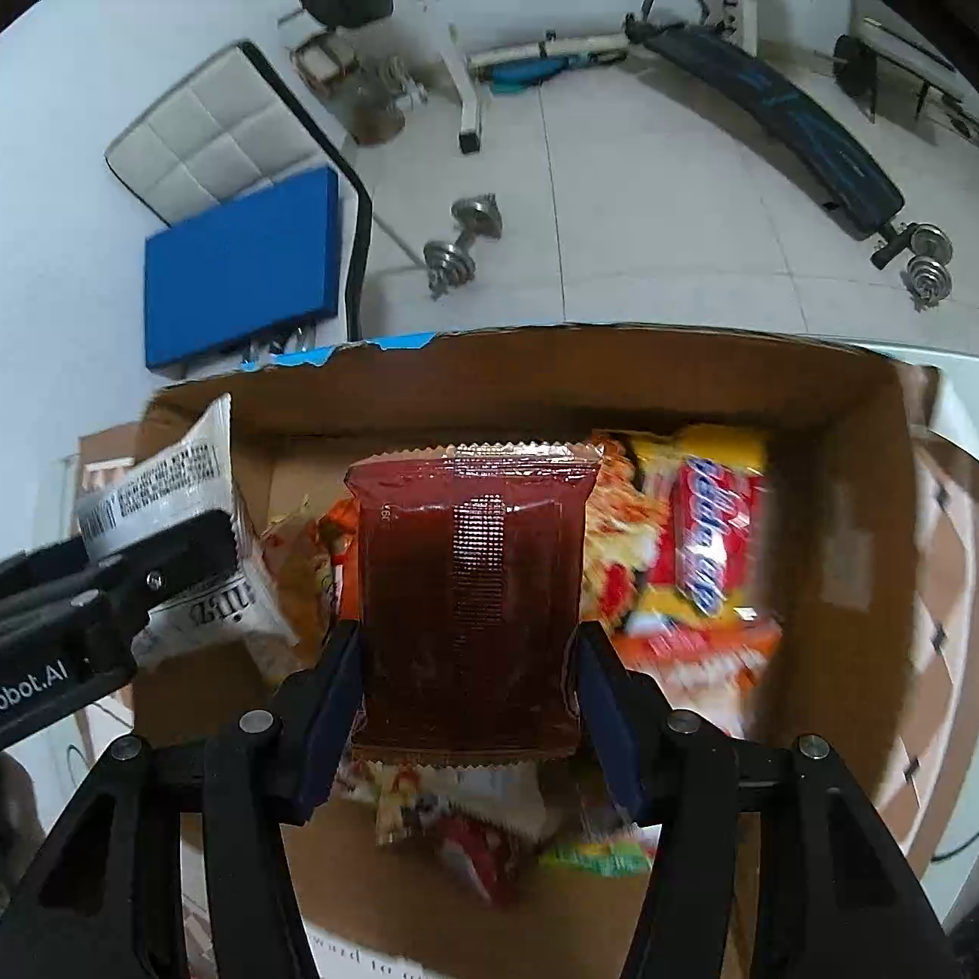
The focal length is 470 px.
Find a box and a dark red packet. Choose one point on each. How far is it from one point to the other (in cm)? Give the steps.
Box: at (837, 413), depth ≈ 14.1 cm
Dark red packet: at (469, 535), depth ≈ 11.0 cm
Difference in the image plane ≈ 15.7 cm
Depth difference = 14.1 − 11.0 = 3.1 cm
Total distance = √(difference in the image plane² + depth difference²) = √(15.7² + 3.1²) = 16.0 cm
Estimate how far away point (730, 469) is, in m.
0.175
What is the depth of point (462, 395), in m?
0.190
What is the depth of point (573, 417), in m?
0.203
